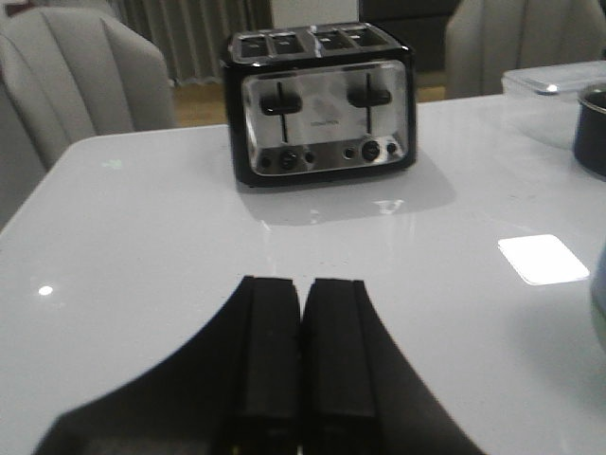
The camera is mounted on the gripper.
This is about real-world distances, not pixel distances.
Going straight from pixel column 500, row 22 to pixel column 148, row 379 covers 1814 millimeters.
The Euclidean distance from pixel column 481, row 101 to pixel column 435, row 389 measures 699 millimeters.
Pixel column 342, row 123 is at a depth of 622 millimeters.
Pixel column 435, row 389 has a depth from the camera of 359 millimeters.
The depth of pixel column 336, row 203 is 612 millimeters.
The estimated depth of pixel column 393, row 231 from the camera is 547 millimeters.
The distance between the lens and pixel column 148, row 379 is 74 millimeters.
